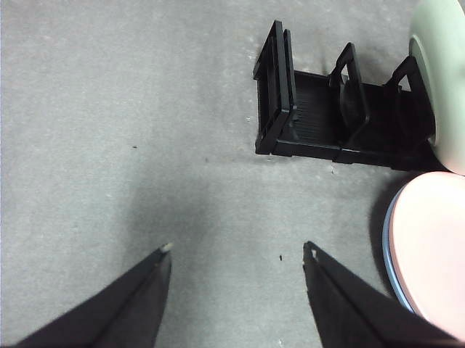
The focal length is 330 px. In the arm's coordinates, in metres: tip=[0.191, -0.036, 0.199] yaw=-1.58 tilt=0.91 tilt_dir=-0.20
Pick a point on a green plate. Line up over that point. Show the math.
Green plate: pixel (443, 87)
Spot straight below the gripper: (188, 317)
Offset right in the picture: about 0.199 m
Offset up in the picture: about 0.178 m
Picture right, in the arm's axes = (cos(yaw), sin(yaw)) = (cos(-1.58), sin(-1.58)) = (-0.009, -1.000)
Picture up, in the arm's axes = (-sin(yaw), cos(yaw)) = (1.000, -0.009)
Move = offset right * picture right + offset up * picture up = 0.199 * (-0.009, -1.000) + 0.178 * (1.000, -0.009) = (0.176, -0.201) m
Goal = tip + move = (0.191, -0.036) + (0.176, -0.201) = (0.367, -0.237) m
Distance to move = sqrt(0.176^2 + (-0.201)^2) = 0.267 m
Lined up before moving (within 0.02 m)? 0.267 >= 0.02, so no
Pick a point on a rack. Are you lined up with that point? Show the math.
Rack: pixel (305, 117)
Spot straight below the gripper: (188, 317)
Offset right in the picture: about 0.122 m
Offset up in the picture: about 0.224 m
Picture right, in the arm's axes = (cos(yaw), sin(yaw)) = (cos(-1.58), sin(-1.58)) = (-0.009, -1.000)
Picture up, in the arm's axes = (-sin(yaw), cos(yaw)) = (1.000, -0.009)
Move = offset right * picture right + offset up * picture up = 0.122 * (-0.009, -1.000) + 0.224 * (1.000, -0.009) = (0.223, -0.124) m
Goal = tip + move = (0.191, -0.036) + (0.223, -0.124) = (0.414, -0.160) m
Distance to move = sqrt(0.223^2 + (-0.124)^2) = 0.255 m
Lined up (within 0.02 m)? 0.255 >= 0.02, so no
